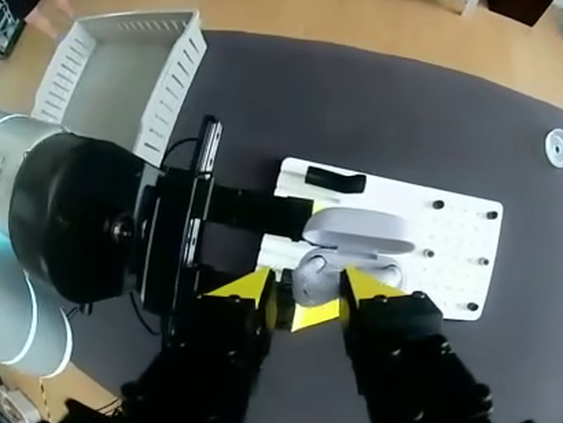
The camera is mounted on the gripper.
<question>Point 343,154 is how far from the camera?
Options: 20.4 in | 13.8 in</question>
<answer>13.8 in</answer>
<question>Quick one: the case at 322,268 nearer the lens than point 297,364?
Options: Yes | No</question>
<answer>Yes</answer>
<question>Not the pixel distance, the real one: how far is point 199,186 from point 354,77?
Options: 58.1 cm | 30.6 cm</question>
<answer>30.6 cm</answer>
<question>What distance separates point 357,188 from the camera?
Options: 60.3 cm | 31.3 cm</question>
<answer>31.3 cm</answer>
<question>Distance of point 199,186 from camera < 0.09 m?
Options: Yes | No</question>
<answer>No</answer>
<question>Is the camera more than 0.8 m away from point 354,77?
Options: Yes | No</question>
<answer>No</answer>
